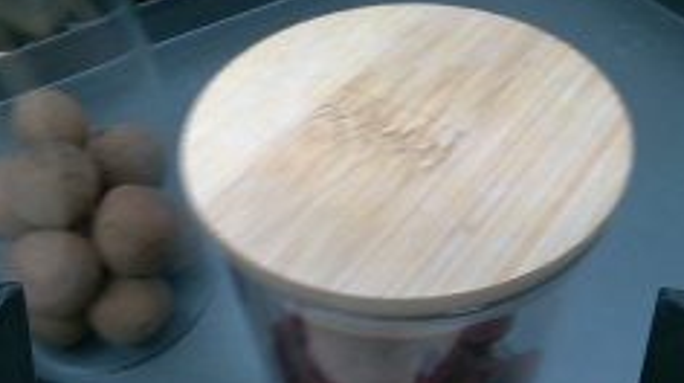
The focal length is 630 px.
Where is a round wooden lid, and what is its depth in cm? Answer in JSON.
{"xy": [407, 137], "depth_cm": 9.5}
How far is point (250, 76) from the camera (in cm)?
11.1
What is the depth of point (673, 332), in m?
0.08
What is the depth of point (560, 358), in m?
0.16
